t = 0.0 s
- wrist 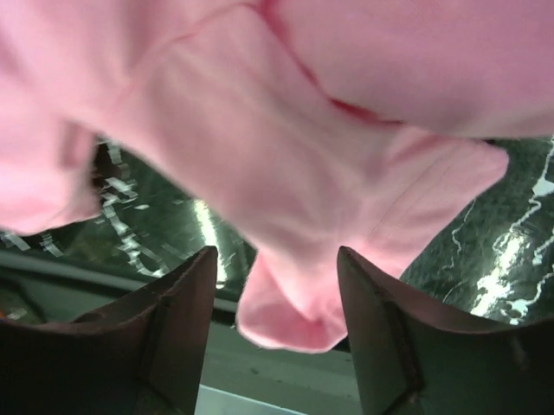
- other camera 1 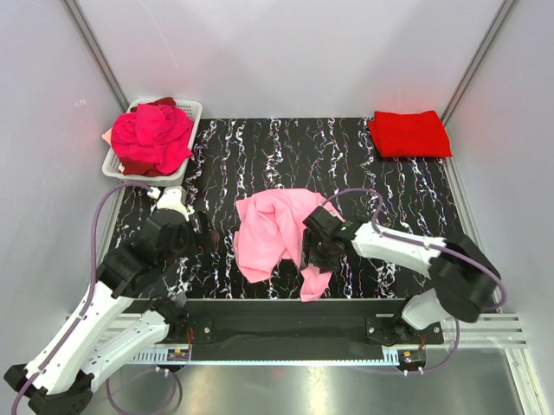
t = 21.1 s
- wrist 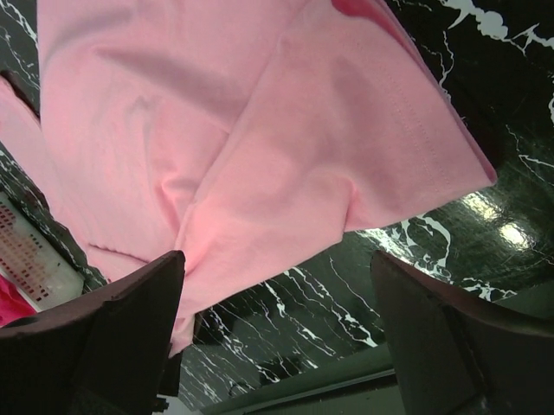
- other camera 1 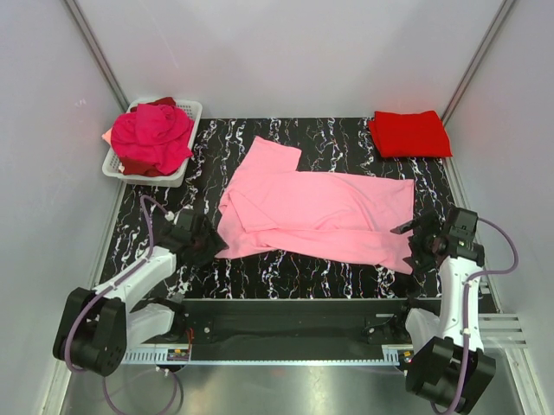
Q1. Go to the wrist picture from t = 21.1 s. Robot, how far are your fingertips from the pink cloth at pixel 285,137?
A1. Roughly 9.6 centimetres.

